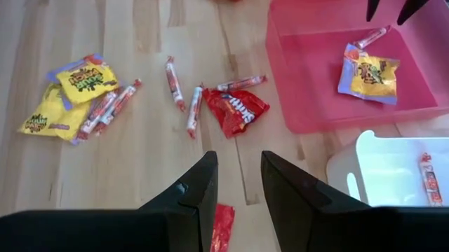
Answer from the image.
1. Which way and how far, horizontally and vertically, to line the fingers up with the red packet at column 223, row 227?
left 1.1 cm, down 14.8 cm
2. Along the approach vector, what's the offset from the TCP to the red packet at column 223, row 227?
about 10.8 cm
